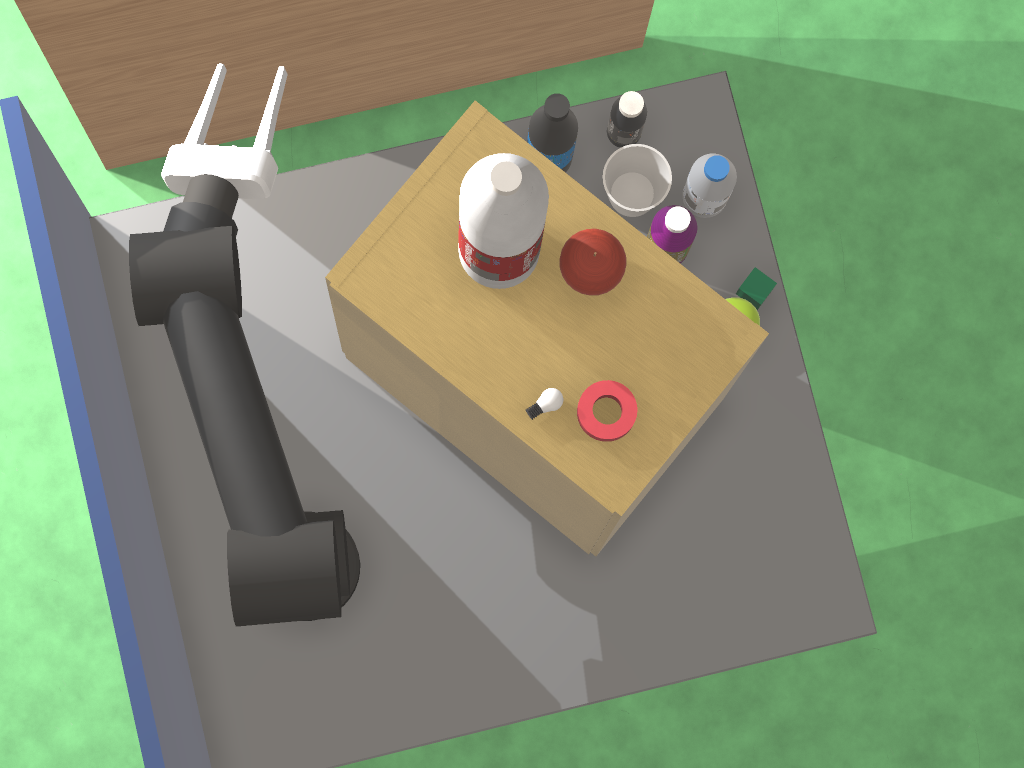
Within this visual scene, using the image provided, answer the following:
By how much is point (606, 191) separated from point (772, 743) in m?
1.061

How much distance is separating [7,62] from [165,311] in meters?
1.370

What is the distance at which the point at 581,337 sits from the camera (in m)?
2.610

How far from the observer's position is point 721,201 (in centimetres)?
301.6

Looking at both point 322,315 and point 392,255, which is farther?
point 322,315

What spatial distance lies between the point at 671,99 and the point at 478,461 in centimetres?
53.5

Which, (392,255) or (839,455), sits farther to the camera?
(839,455)

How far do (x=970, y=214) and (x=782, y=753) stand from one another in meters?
0.893

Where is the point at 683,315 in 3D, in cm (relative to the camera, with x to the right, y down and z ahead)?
(18.5, -7.4, 261.7)

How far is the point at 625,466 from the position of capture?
8.489 feet

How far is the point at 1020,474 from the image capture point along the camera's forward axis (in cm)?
374.9

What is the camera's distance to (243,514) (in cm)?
251.3

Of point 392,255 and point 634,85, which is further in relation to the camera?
point 634,85

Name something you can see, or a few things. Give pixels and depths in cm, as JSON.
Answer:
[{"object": "bulb", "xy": [546, 403], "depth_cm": 257.5}, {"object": "bottle", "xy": [554, 131], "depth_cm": 292.2}]

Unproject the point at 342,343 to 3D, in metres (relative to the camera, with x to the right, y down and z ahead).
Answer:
(-0.208, -0.050, 2.981)

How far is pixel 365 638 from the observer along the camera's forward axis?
117.72 inches

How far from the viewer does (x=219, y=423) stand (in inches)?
99.86

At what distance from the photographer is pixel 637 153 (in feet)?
9.968
